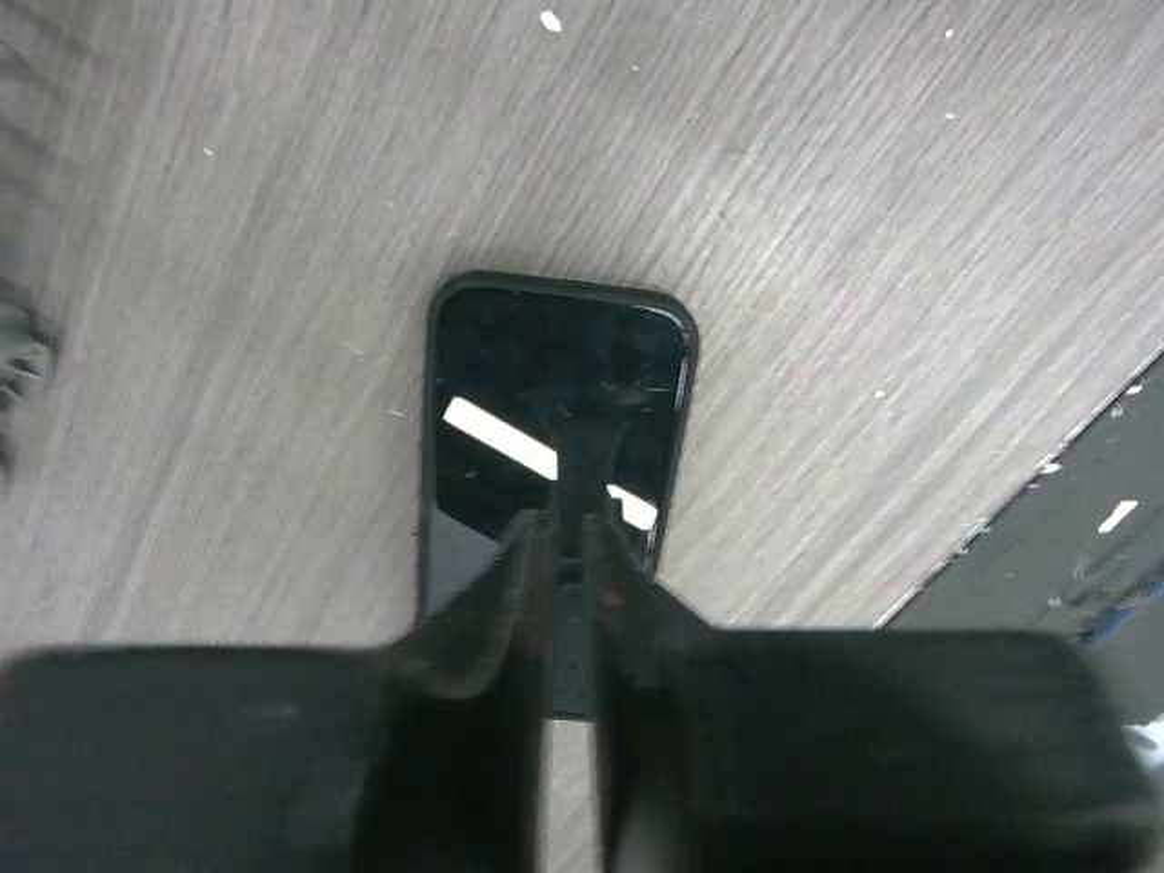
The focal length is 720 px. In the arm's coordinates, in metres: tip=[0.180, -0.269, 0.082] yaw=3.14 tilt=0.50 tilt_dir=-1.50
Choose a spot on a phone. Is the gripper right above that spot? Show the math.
Phone: pixel (528, 350)
Where the gripper would land: (577, 429)
Gap right in the image: about -0.014 m
Gap up in the image: about 0.023 m
Image right, in the arm's axes = (cos(yaw), sin(yaw)) = (cos(3.14), sin(3.14)) = (-1.000, 0.002)
Image up, in the arm's axes = (-sin(yaw), cos(yaw)) = (-0.002, -1.000)
Move = gap right * image right + gap up * image up = -0.014 * (-1.000, 0.002) + 0.023 * (-0.002, -1.000) = (0.014, -0.023) m
Target = tip + move = (0.180, -0.269) + (0.014, -0.023) = (0.194, -0.292) m
Length of the move = sqrt(0.014^2 + (-0.023)^2) = 0.027 m
Lined up (within 0.02 m)? 0.027 >= 0.02, so no
